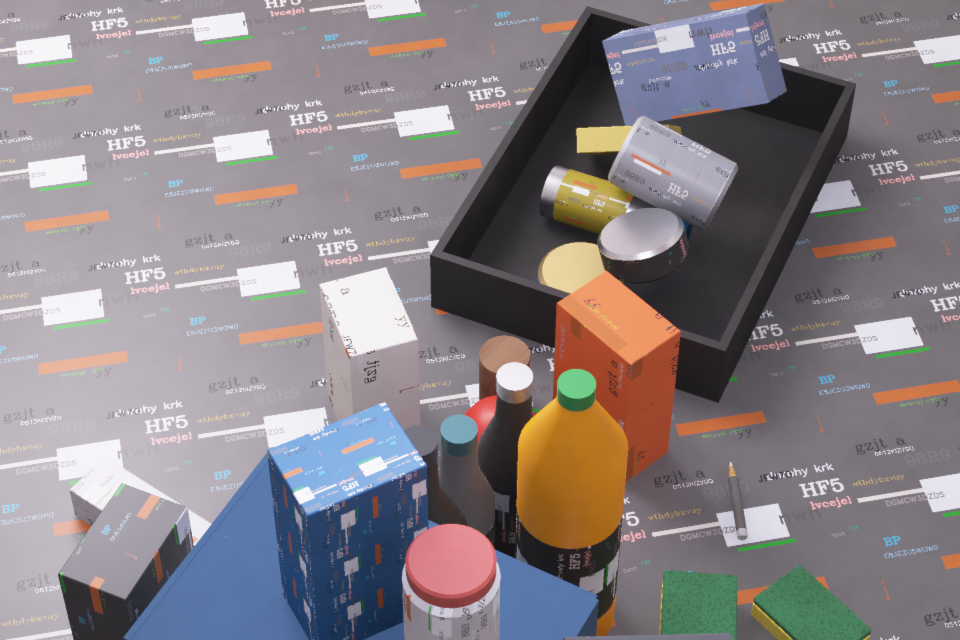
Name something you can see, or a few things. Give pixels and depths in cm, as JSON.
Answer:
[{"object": "can", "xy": [643, 245], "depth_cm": 212.1}]

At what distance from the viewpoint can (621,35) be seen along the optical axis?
2.244 metres

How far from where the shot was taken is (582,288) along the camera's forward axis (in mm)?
1972

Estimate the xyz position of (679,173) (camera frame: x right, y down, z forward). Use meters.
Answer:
(0.193, -0.142, 2.152)

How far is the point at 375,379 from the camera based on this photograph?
77.64 inches

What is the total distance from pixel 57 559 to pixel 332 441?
586 millimetres

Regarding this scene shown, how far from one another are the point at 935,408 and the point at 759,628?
311 millimetres

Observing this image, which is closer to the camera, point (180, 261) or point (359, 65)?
point (180, 261)

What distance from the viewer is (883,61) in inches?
95.69

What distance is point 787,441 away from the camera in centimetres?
207.7

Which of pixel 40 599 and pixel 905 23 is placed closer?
pixel 40 599

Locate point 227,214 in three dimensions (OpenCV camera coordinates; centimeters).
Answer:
(-25.8, -10.8, 227.2)

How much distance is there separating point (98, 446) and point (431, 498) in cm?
46.9

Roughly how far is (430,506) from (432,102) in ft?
2.476

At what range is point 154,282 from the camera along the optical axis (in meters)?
2.209

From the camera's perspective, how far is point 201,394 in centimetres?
211.3

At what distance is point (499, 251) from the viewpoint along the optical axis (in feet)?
7.331

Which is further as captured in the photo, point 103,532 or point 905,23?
point 905,23
